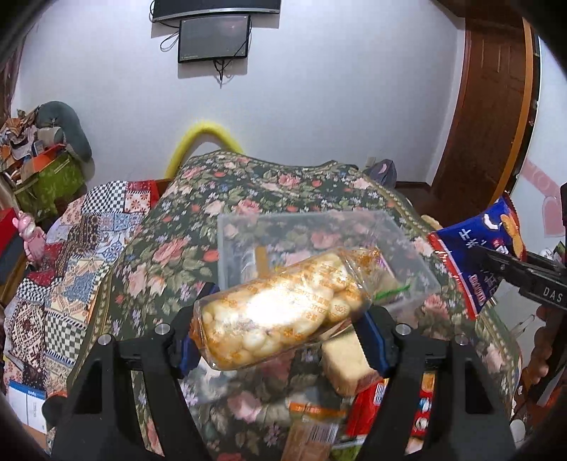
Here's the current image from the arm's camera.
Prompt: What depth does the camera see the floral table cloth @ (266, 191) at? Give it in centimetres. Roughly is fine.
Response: 48 cm

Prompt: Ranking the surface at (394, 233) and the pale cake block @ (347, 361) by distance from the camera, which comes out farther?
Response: the surface at (394, 233)

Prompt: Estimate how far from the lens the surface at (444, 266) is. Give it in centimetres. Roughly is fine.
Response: 33 cm

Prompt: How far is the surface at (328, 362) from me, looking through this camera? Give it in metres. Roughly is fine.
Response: 0.18 m

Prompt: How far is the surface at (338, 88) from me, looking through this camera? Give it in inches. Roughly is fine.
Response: 47 in

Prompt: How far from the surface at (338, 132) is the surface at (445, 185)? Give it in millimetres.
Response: 1252 mm

